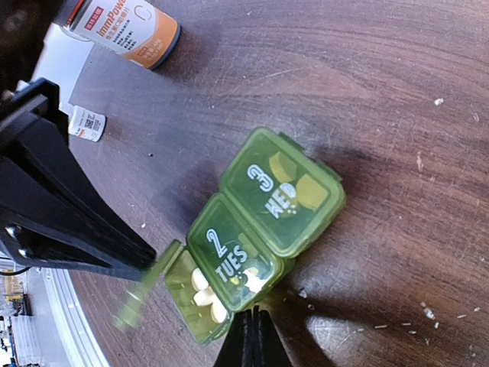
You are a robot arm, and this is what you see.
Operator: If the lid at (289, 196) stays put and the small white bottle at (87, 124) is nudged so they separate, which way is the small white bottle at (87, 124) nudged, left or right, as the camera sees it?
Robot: Left
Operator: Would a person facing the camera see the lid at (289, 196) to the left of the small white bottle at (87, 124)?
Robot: Yes
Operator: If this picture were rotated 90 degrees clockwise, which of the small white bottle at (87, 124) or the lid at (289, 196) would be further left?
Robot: The lid
